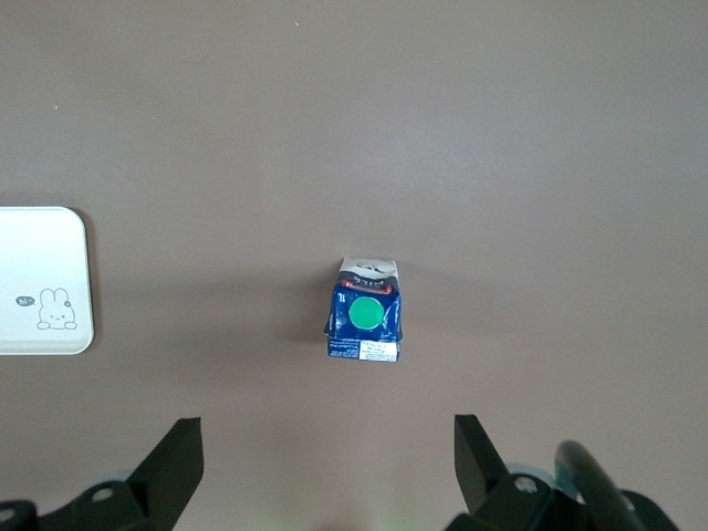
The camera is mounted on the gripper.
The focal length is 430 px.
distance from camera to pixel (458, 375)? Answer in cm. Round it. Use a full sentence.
The distance from the camera to pixel (458, 375) is 65 centimetres.
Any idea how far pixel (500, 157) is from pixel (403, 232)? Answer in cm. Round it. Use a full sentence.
As the crow flies, pixel (500, 157) to pixel (403, 232) is 17 centimetres.
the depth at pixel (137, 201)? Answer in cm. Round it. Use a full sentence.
From the viewpoint of this photo, pixel (137, 201) is 62 centimetres away.
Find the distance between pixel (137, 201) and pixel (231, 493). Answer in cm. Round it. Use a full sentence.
The 3D distance between pixel (137, 201) and pixel (231, 493) comes to 47 centimetres.
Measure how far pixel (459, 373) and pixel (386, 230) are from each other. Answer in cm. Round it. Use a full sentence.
Between pixel (459, 373) and pixel (386, 230), the distance is 24 centimetres.
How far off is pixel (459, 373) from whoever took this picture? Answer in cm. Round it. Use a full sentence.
In camera coordinates, pixel (459, 373) has a depth of 65 centimetres.
